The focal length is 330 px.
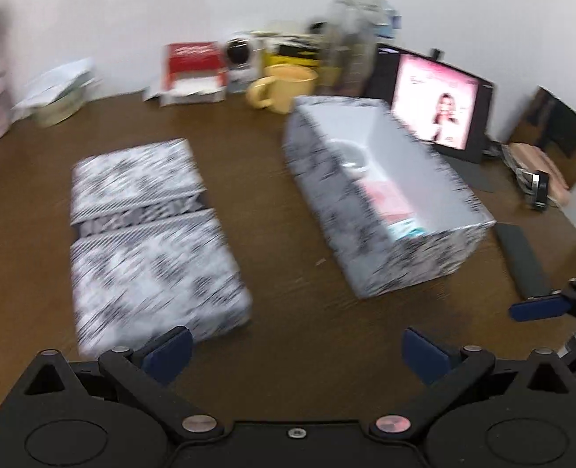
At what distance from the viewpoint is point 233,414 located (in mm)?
248

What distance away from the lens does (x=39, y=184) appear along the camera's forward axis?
0.39 meters

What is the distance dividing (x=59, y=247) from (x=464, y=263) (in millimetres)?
528

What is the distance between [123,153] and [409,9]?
0.78 m

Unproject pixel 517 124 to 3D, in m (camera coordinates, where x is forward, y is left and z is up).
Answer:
(1.074, -0.947, 0.470)

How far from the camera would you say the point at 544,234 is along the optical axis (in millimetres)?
517

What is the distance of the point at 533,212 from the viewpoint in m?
0.56

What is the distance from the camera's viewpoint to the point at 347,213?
0.35 m

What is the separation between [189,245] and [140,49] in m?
0.51

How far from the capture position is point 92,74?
0.54 meters

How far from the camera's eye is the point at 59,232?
34.1 cm

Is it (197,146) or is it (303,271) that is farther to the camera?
(197,146)

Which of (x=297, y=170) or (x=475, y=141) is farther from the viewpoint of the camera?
(x=475, y=141)

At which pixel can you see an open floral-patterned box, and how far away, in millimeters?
[380,239], 299 millimeters

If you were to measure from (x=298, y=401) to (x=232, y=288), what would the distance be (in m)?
0.12

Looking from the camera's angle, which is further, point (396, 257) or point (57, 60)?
point (57, 60)

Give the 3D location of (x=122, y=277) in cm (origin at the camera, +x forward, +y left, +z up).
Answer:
(27.7, 15.3, -3.9)

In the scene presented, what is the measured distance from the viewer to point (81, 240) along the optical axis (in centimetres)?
29.5
